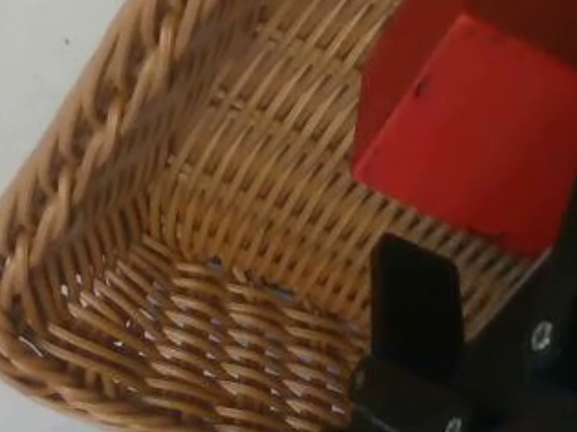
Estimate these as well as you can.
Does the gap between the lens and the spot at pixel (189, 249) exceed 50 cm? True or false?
false

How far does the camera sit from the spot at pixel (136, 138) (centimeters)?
27.3 cm

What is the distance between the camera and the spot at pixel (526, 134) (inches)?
9.1 in

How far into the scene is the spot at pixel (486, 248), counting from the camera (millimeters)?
319 mm

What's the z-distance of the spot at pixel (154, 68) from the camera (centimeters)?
24.2 cm

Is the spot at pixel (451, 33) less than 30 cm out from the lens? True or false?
true

